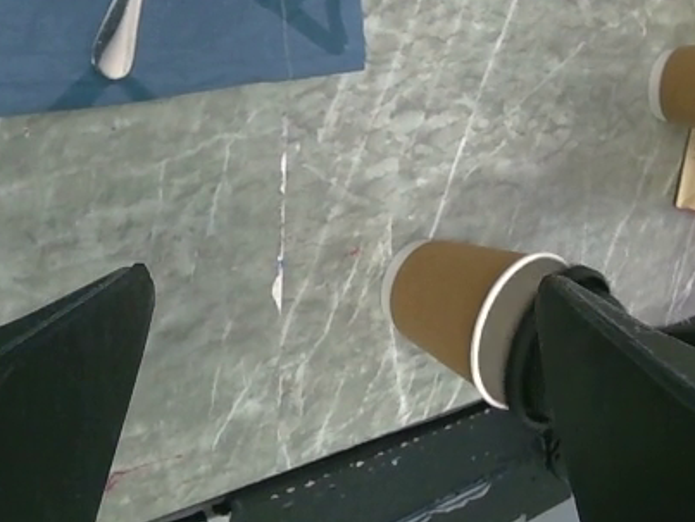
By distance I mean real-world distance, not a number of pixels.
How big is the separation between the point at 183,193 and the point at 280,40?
91mm

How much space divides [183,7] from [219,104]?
0.158 ft

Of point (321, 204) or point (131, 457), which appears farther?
point (321, 204)

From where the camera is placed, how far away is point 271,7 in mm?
325

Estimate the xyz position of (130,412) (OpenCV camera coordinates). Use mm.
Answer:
(-107, 74, 342)

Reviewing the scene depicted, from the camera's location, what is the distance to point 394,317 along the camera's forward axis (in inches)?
16.66

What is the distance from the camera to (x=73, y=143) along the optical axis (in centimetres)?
29.1

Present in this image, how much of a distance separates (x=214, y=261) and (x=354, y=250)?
0.090m

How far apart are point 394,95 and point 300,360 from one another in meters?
0.164

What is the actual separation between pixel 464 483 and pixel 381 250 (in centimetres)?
21.5

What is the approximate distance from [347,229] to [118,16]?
0.172 m

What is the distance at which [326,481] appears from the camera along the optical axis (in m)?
0.435

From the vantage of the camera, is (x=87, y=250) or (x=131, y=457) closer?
(x=87, y=250)

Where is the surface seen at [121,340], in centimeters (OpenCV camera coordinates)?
(-4.4, 1.5, 13.5)

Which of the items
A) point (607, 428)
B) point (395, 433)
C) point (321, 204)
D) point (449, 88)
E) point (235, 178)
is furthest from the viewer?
point (395, 433)

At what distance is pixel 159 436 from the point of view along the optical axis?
1.169 ft

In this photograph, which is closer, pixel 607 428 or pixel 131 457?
pixel 607 428

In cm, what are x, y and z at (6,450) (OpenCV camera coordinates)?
(-4.6, 2.6, 9.5)

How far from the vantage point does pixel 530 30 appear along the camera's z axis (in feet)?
1.461

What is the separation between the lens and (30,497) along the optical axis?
102 millimetres

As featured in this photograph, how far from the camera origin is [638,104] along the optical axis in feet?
1.797

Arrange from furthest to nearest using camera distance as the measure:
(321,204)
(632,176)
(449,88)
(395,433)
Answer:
(632,176)
(395,433)
(449,88)
(321,204)

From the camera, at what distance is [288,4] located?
1.085 ft
